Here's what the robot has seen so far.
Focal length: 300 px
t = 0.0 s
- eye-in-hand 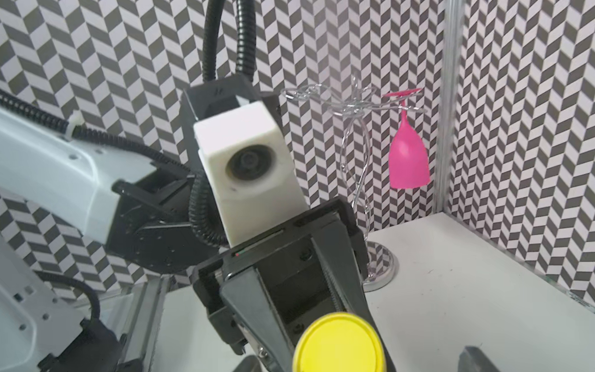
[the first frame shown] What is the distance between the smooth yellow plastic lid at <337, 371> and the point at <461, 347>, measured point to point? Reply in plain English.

They're about 453 mm apart.

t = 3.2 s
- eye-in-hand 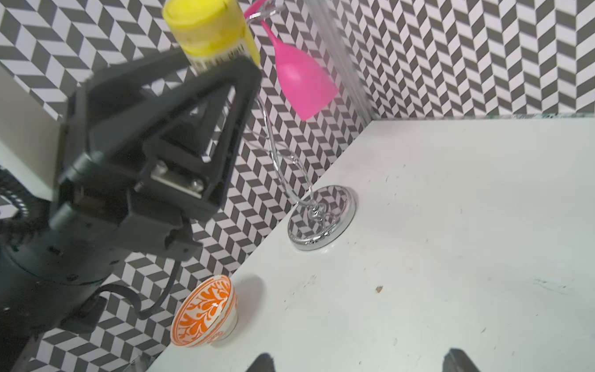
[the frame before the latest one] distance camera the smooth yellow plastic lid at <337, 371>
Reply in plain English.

100 mm, roughly.

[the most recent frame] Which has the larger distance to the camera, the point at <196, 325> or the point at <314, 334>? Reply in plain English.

Looks like the point at <196, 325>.

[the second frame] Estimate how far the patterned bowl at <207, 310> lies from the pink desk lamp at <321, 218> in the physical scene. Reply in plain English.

249 mm or so.

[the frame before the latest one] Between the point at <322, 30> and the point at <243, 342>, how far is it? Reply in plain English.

I get 593 mm.

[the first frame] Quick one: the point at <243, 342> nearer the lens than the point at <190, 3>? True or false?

true

